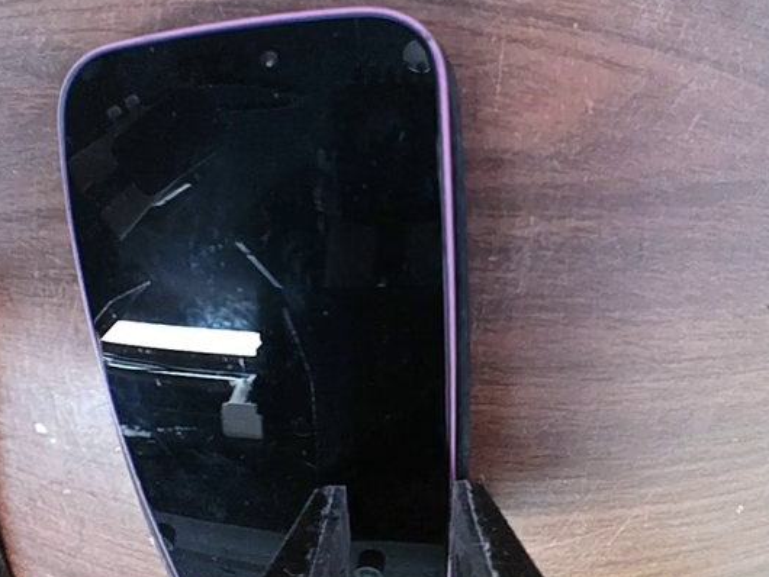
Suppose you drive the end effector forward by 1 inch. Would you still come up short of the phone near (264, 292)? Answer: no
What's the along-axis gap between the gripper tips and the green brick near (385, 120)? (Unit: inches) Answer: no green brick visible
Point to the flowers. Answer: flowers not visible
